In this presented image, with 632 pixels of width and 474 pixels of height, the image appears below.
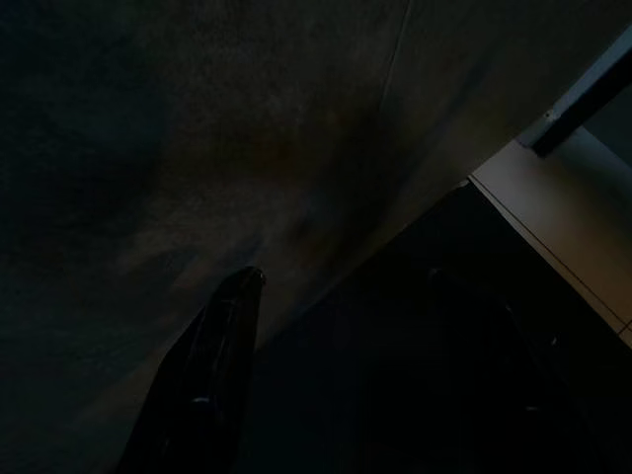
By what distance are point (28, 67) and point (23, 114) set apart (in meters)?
0.01

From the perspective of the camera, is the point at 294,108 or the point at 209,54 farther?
the point at 294,108

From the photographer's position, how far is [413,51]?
166mm

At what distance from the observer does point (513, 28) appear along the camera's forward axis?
23.2cm

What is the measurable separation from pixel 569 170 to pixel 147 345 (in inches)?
37.02

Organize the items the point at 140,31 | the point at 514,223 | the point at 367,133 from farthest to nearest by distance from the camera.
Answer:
the point at 514,223
the point at 367,133
the point at 140,31

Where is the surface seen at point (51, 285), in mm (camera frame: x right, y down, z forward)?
(-82, 15, 123)

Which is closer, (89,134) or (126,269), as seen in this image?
(89,134)

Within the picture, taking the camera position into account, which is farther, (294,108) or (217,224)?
(217,224)

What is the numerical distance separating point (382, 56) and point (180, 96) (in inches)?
3.42

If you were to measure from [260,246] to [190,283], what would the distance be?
0.05 metres

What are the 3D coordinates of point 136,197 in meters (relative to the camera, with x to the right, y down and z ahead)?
(-0.053, -0.012, 0.117)

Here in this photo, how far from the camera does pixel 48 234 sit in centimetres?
10.4

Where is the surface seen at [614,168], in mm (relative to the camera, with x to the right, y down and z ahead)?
(661, -153, 892)

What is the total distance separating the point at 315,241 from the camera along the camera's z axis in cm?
32.3

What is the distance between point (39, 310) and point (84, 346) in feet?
0.18

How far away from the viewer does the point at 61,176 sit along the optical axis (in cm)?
9.2

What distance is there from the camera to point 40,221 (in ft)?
0.32

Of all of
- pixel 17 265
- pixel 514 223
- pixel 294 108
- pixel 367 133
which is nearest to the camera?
pixel 17 265

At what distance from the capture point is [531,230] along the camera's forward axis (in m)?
0.84

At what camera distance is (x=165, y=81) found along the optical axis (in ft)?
0.30

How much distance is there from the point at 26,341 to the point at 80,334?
0.03 meters

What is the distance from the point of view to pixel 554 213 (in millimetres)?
853
